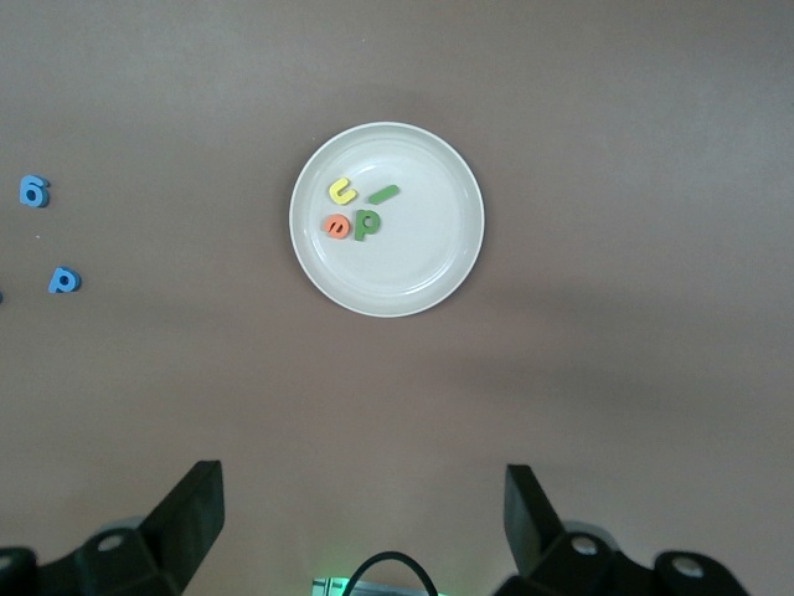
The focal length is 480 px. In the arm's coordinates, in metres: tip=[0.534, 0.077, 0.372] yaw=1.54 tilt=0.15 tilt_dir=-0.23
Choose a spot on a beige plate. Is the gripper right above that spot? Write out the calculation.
Beige plate: pixel (416, 275)
Where the gripper would land: (396, 266)
Offset right in the image ≈ 0.021 m
Offset up in the image ≈ -0.009 m
Image right, in the arm's axes = (cos(yaw), sin(yaw)) = (cos(1.54), sin(1.54)) = (0.031, 1.000)
Image up, in the arm's axes = (-sin(yaw), cos(yaw)) = (-1.000, 0.031)
Move = offset right · image right + offset up · image up = 0.021 · (0.031, 1.000) + (-0.009) · (-1.000, 0.031) = (0.010, 0.021) m
New position = tip + move = (0.534, 0.077) + (0.010, 0.021) = (0.544, 0.098) m
Distance to move = √(0.010² + 0.021²) = 0.023 m
Lined up (within 0.02 m)? 0.023 ≥ 0.02, so no
